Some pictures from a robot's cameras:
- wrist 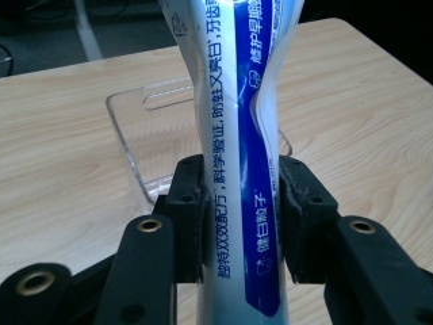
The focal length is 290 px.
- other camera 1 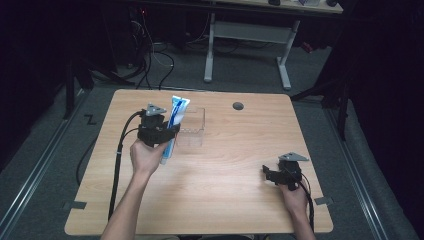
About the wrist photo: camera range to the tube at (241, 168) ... 0.083 metres
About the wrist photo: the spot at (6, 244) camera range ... 0.245 metres
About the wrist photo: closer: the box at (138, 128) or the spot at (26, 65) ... the box at (138, 128)
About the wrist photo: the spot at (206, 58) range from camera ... 0.083 metres
